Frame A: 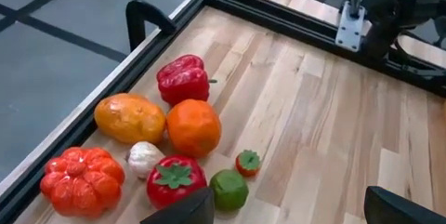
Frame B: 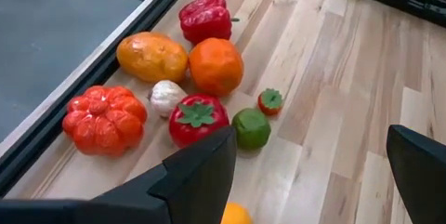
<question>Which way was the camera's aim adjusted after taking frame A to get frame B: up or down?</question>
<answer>down</answer>
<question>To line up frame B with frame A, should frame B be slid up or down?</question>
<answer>down</answer>
